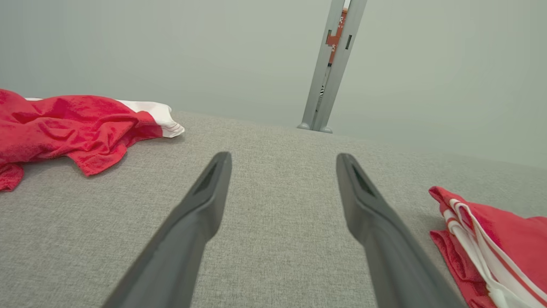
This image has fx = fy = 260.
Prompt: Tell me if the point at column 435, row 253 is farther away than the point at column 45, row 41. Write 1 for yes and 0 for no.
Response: 0

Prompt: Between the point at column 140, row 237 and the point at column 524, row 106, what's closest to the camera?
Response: The point at column 140, row 237

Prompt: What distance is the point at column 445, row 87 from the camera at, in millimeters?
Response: 720 millimeters

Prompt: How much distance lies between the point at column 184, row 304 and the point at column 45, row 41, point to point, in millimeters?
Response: 840 millimeters

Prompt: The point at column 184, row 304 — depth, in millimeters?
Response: 66 millimeters

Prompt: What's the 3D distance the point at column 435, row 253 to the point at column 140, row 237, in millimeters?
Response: 265 millimeters

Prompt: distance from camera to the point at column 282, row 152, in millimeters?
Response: 355 millimeters

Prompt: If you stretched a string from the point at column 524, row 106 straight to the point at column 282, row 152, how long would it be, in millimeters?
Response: 864 millimeters

